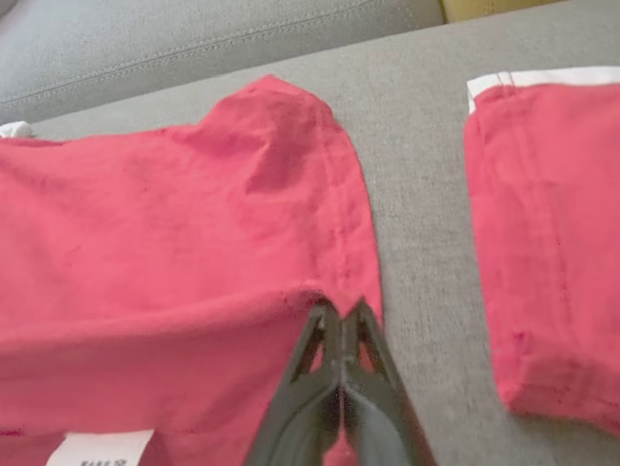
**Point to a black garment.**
Not in this picture

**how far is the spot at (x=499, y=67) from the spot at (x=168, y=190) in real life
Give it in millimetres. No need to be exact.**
199mm

